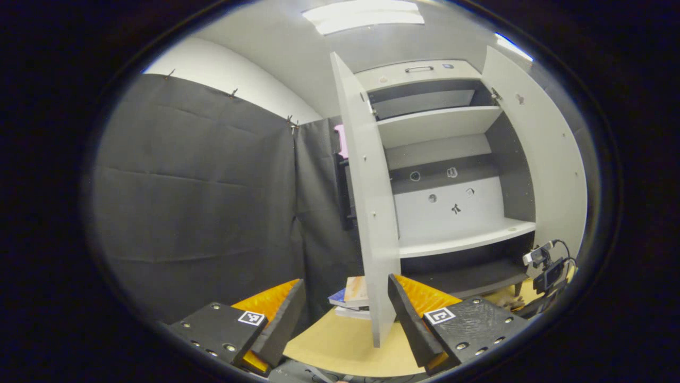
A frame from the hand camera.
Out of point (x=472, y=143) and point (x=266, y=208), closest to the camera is point (x=472, y=143).
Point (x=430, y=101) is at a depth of 0.561 m.
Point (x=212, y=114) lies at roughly 0.671 m from the camera.
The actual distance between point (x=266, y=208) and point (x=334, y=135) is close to 0.726 m.
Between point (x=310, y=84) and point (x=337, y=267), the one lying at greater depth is point (x=310, y=84).
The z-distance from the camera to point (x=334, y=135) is 1.148 m.
